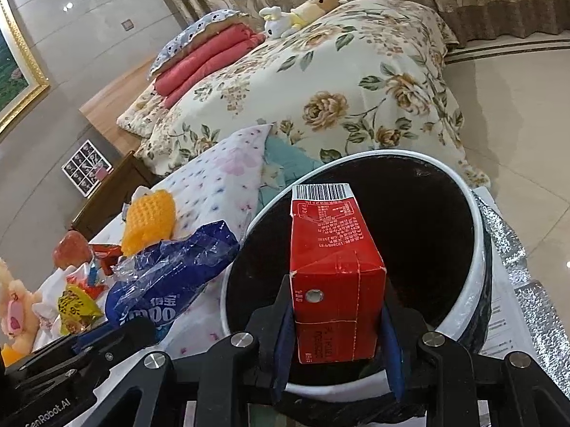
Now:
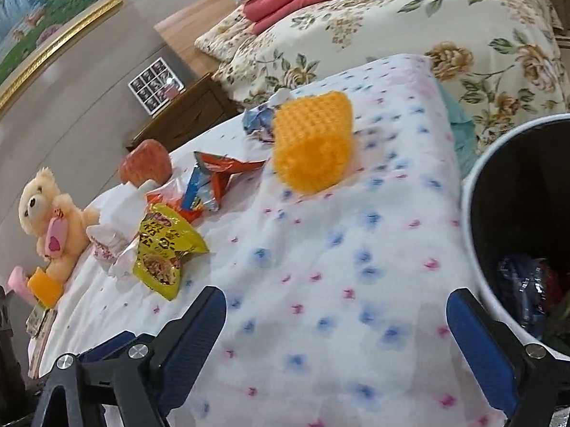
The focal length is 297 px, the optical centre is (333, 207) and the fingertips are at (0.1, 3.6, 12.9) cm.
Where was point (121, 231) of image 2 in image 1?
[54, 305]
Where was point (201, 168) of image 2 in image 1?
[95, 255]
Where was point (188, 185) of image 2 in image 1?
[91, 268]
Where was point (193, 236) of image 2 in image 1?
[92, 305]
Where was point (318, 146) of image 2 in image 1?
[140, 236]
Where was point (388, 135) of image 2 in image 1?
[195, 216]
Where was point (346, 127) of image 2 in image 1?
[163, 217]
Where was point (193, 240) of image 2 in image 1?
[93, 307]
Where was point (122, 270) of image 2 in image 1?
[56, 333]
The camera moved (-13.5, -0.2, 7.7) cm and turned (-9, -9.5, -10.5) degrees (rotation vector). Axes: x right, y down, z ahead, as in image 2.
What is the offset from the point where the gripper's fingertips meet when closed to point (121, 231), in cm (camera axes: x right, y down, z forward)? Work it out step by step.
Match in image 1: (54, 305)
Lens distortion: too large to triangulate
Depth by eye ≈ 26.1 cm
Right of the camera ≈ -23.1 cm
Down from the camera ≈ 2.5 cm
Offset = (right, down, depth) - fingertips = (-23.1, 2.5, 26.1) - (0.1, 3.6, 12.9) = (-23.2, -1.1, 13.2) cm
Between the fingers? no
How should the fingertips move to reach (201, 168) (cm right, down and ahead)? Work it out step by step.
Match in image 1: (95, 255)
Lens distortion: too large to triangulate
Depth by eye ≈ 26.7 cm
Right of the camera ≈ -13.0 cm
Down from the camera ≈ -3.9 cm
Offset = (right, down, depth) - fingertips = (-13.0, -3.9, 26.7) - (0.1, 3.6, 12.9) = (-13.1, -7.5, 13.8) cm
Between the fingers? no
